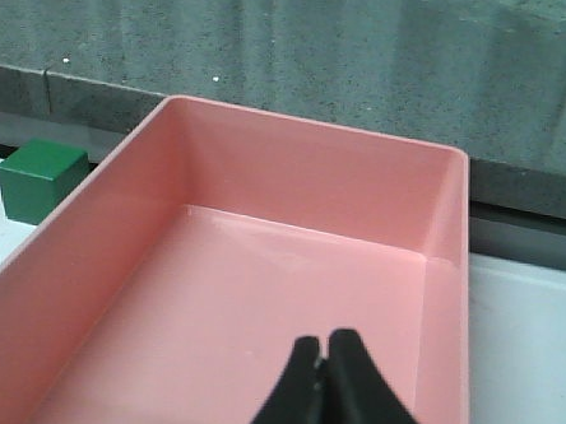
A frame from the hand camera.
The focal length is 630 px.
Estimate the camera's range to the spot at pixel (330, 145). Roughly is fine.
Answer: Roughly 49 centimeters from the viewpoint.
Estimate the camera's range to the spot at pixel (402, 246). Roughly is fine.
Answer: I'd say 53 centimeters.
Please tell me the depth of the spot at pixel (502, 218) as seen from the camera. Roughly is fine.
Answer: I'd say 52 centimeters.
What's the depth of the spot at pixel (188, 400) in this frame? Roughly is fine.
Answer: I'd estimate 39 centimeters.
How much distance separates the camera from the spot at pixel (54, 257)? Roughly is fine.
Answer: The depth is 37 centimeters.
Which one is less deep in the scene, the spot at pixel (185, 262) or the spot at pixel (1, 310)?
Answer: Should be the spot at pixel (1, 310).
